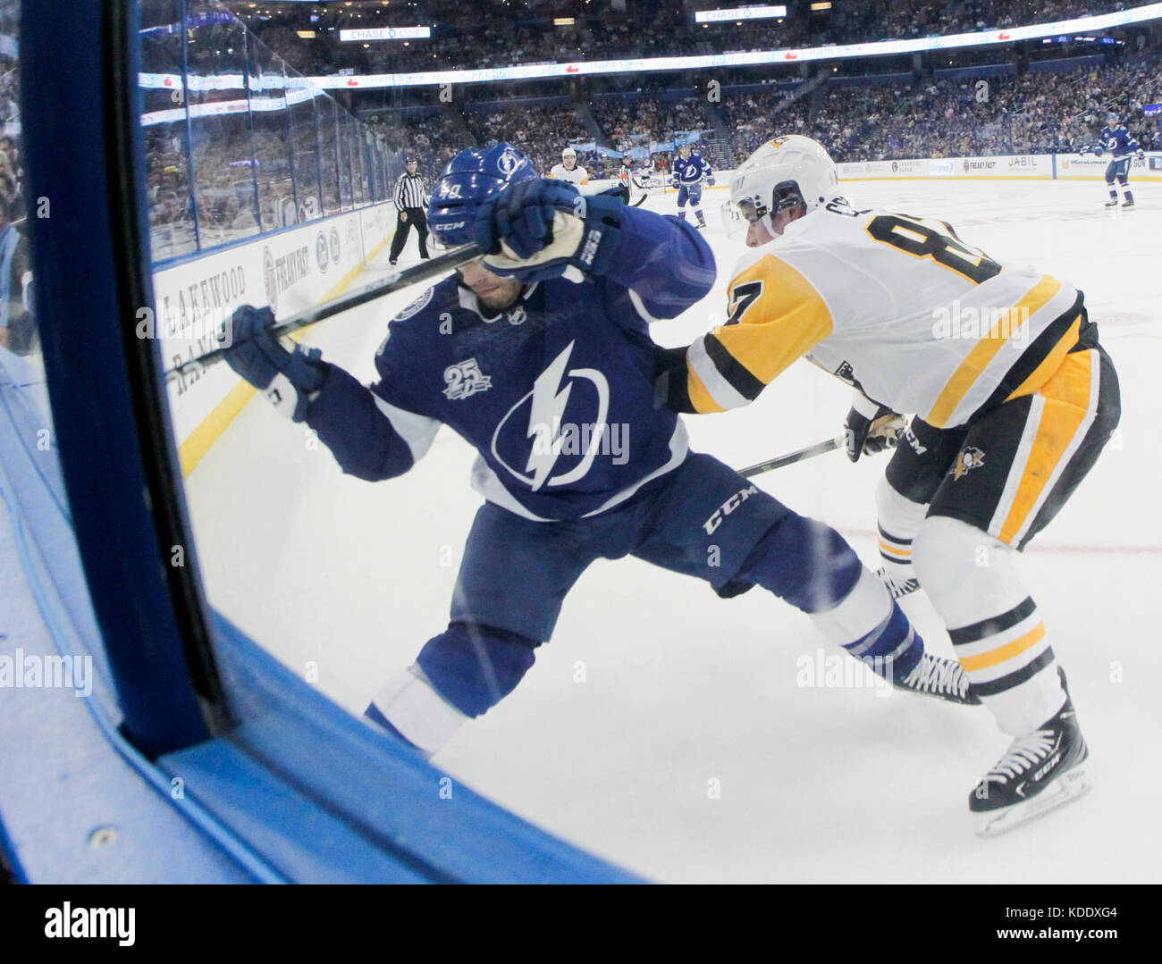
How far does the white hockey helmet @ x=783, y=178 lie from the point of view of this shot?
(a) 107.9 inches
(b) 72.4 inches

a

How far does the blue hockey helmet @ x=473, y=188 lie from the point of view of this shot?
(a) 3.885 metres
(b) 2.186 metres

b

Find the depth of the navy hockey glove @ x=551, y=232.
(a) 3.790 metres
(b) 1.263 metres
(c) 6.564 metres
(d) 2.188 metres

d

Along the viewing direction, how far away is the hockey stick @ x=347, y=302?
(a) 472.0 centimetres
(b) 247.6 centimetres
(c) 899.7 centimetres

b

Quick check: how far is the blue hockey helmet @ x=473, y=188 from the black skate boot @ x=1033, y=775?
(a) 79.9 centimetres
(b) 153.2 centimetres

b

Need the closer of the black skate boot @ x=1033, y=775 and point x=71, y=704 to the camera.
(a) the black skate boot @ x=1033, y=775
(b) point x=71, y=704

b

